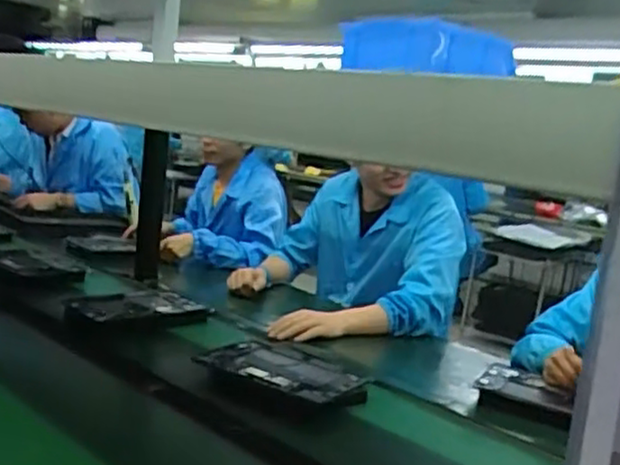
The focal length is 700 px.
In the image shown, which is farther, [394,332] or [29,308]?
[394,332]

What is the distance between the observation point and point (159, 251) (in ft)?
6.648

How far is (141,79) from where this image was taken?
0.524 m

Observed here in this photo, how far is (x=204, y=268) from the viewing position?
1989 mm

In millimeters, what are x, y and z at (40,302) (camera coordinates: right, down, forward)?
(-546, 141, 1404)

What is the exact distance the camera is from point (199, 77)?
500 mm

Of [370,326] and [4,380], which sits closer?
[4,380]

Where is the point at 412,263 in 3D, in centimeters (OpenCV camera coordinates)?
(26.2, 8.0, 179.2)

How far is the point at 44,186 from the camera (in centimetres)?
232.0

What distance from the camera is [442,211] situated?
5.806ft

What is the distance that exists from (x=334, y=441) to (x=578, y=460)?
0.776 m

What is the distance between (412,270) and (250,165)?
2.150ft

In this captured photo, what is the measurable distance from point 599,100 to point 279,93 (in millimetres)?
202

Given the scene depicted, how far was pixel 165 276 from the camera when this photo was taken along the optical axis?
1.935 m

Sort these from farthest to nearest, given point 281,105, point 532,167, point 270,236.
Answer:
point 270,236, point 281,105, point 532,167

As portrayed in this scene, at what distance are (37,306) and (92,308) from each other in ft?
0.373

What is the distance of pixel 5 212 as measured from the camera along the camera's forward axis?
2084 mm

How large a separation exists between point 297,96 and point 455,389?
3.192ft

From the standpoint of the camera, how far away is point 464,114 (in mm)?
379

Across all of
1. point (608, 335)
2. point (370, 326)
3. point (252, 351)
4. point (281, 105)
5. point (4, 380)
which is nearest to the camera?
point (608, 335)

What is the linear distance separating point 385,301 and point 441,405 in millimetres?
478

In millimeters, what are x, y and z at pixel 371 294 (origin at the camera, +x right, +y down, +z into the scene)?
(171, 172, 1943)

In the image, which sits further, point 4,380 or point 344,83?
point 4,380
